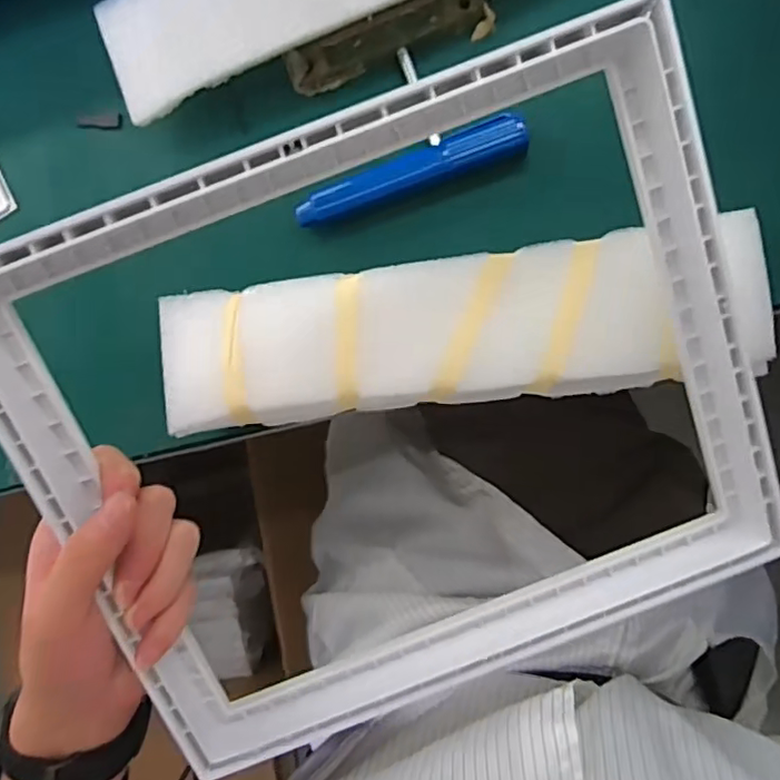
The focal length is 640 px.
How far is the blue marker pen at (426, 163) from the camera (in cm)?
38.6
